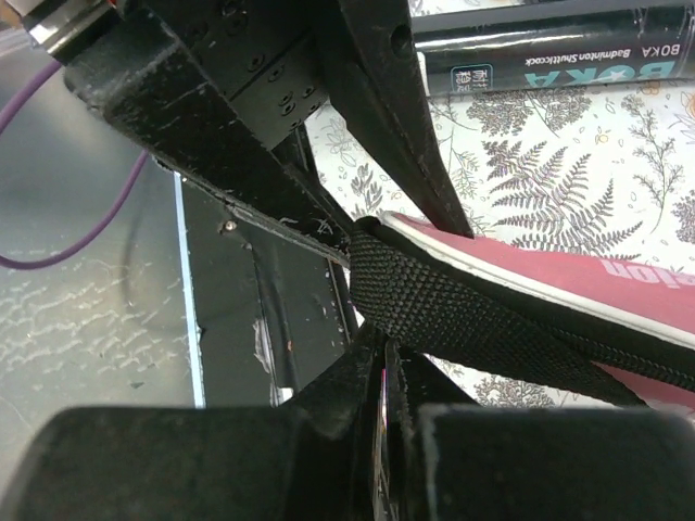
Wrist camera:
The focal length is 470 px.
* **the spot at (103, 152) depth estimate:** 522 millimetres
* **the spot at (640, 368) depth estimate:** 103 millimetres
* **the spot at (323, 304) depth estimate:** 384 millimetres
* **the spot at (674, 205) depth estimate:** 338 millimetres
* **the spot at (257, 254) depth estimate:** 417 millimetres
* **the spot at (135, 341) depth estimate:** 416 millimetres
* **the spot at (640, 368) → the spot at (674, 205) length:** 305 millimetres
